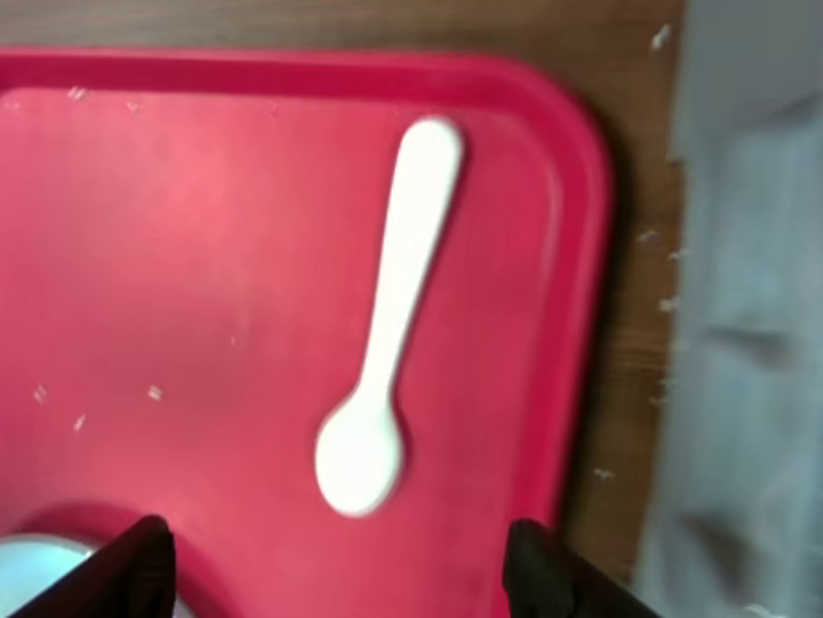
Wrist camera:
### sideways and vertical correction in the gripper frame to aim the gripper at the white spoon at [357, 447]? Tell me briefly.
Move 7 millimetres right and 72 millimetres down.

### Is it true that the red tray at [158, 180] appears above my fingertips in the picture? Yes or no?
Yes.

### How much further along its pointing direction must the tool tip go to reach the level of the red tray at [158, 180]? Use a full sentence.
Along where the gripper points, the separation between its tips and the red tray at [158, 180] is 185 millimetres.

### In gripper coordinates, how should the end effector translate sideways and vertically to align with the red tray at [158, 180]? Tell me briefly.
You'd move 79 millimetres left and 23 millimetres up.

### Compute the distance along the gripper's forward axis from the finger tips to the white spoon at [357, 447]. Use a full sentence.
Moving straight along its axis, the tool tip reaches the level of the white spoon at [357, 447] after 126 millimetres.

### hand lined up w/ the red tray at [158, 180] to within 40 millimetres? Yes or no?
No.

